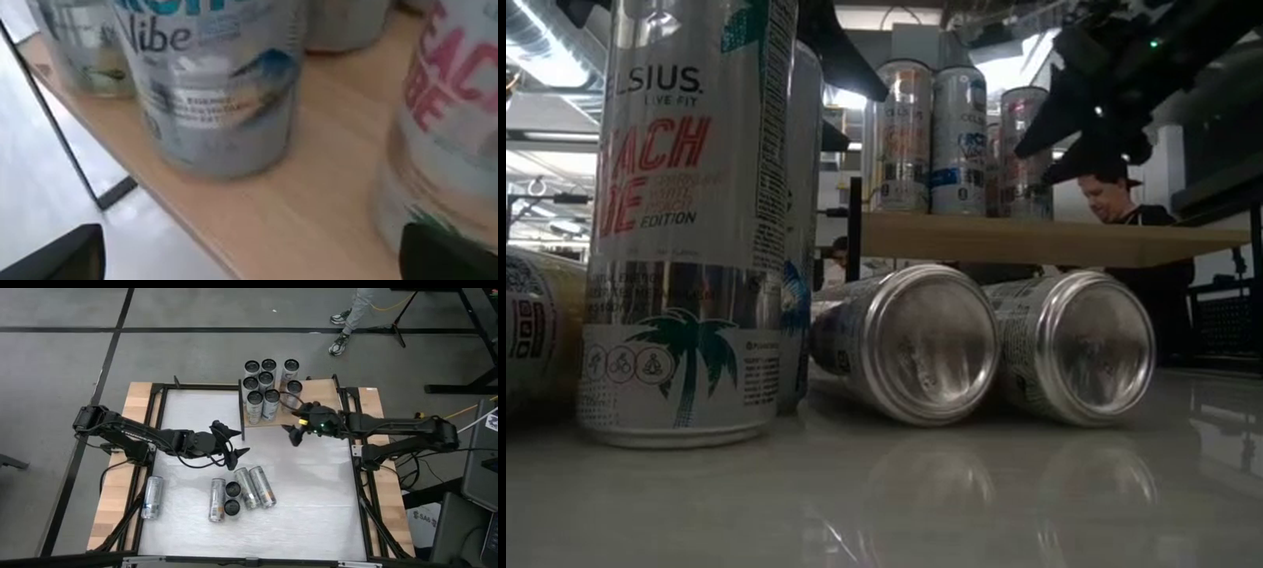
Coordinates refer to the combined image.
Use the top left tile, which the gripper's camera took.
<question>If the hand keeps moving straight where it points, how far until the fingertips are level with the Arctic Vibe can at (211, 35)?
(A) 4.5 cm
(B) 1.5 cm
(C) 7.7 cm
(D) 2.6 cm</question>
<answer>D</answer>
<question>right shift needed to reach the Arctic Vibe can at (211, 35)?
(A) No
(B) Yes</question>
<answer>A</answer>
